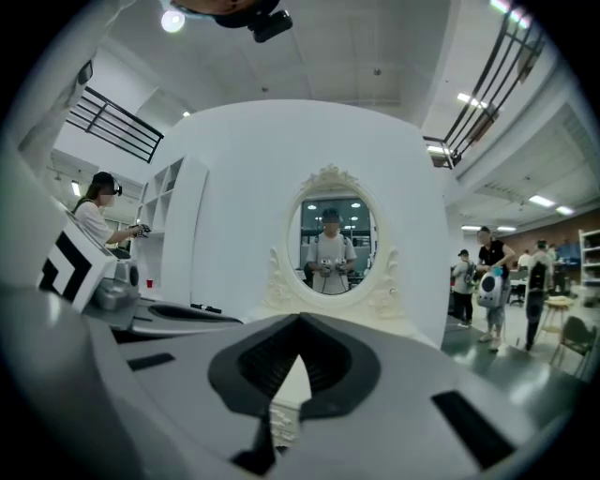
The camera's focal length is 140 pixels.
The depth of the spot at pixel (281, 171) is 80.1cm.
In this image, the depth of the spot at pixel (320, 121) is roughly 78.9cm.
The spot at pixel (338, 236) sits 69.0cm from the camera.
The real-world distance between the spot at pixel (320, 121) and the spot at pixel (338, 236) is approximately 80.5cm.
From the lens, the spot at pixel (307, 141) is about 78.2cm away.
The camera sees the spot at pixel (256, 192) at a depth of 83.6cm.
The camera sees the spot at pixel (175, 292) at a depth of 78.8cm.
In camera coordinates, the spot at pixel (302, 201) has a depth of 74.7cm.
